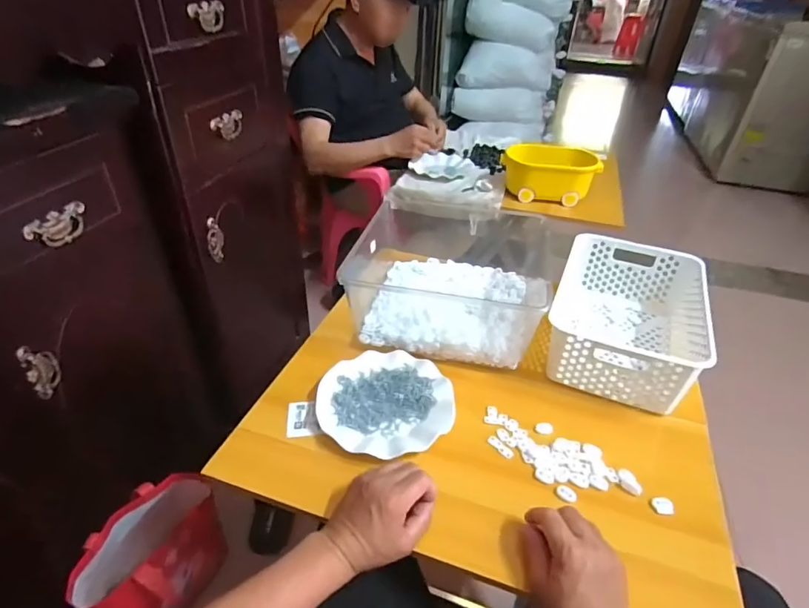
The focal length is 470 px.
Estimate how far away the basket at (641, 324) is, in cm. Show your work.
Edges: (633, 241), (633, 407)
Actual size ≈ 26.3 cm
Size in pixels = 407 - 241 = 166 px
Depth = focal length × actual size / size in pixels = 470 × 26.3 / 166 = 74.5 cm
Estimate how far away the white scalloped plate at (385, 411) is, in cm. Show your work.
Edges: (314, 404), (455, 404)
Actual size ≈ 19.4 cm
Size in pixels = 455 - 314 = 141 px
Depth = focal length × actual size / size in pixels = 470 × 19.4 / 141 = 64.7 cm
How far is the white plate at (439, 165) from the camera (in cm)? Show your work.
Edges: (407, 164), (480, 169)
Actual size ≈ 21.1 cm
Size in pixels = √((480 - 407)² + (169 - 164)²) = 73 px
Depth = focal length × actual size / size in pixels = 470 × 21.1 / 73 = 135.8 cm
